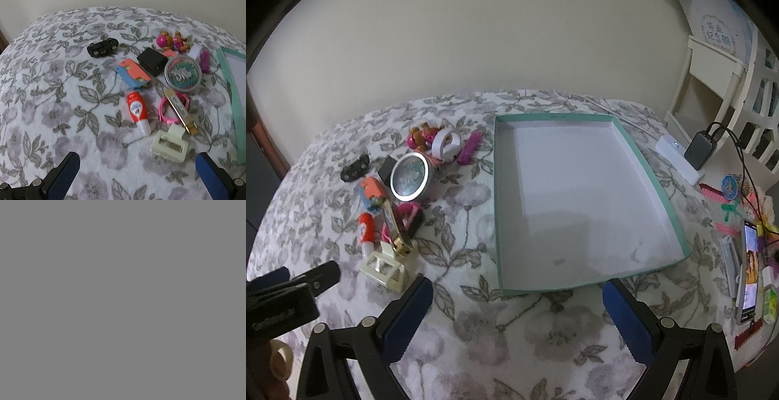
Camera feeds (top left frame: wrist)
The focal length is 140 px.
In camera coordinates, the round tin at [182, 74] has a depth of 9 inches.
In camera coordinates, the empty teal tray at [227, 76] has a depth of 9 inches.
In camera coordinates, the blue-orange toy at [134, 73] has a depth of 10 inches.
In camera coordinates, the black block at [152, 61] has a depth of 10 inches.
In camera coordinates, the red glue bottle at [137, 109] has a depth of 8 inches.
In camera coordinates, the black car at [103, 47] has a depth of 12 inches.
